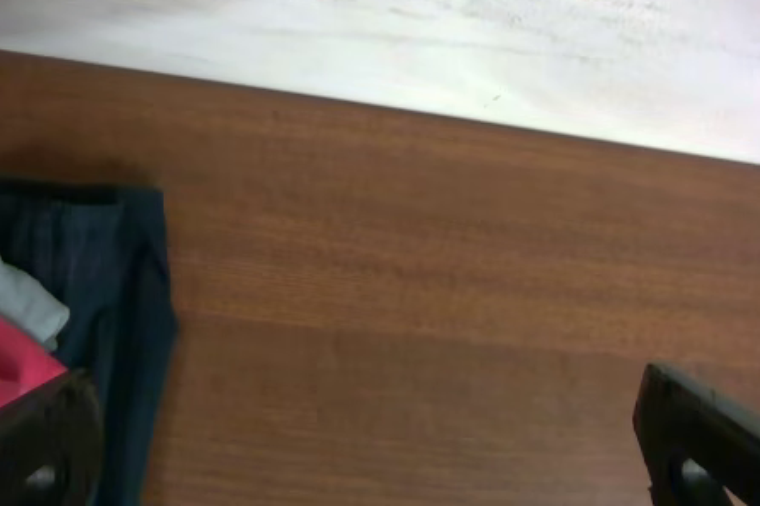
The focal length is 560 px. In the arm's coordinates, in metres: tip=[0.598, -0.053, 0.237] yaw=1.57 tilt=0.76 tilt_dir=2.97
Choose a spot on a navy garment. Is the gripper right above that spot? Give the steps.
Navy garment: at (82, 234)
Spot straight below the gripper: (305, 375)
Error right in the picture: about -0.119 m
Error up in the picture: about 0.069 m
Picture right, in the arm's axes = (cos(yaw), sin(yaw)) = (cos(1.57), sin(1.57)) = (0.001, 1.000)
Picture up, in the arm's axes = (-sin(yaw), cos(yaw)) = (-1.000, 0.001)
Move = error right * picture right + error up * picture up = -0.119 * (0.001, 1.000) + 0.069 * (-1.000, 0.001) = (-0.069, -0.119) m
Goal = tip + move = (0.598, -0.053) + (-0.069, -0.119) = (0.529, -0.172) m
Length of the move = sqrt((-0.069)^2 + (-0.119)^2) = 0.138 m
Lined up (within 0.02 m)? 0.138 >= 0.02, so no
